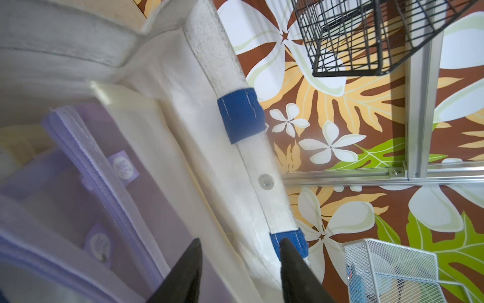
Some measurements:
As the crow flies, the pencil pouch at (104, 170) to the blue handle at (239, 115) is 9.6 cm.
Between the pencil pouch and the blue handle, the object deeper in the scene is the blue handle.
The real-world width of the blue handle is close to 3.5 cm.
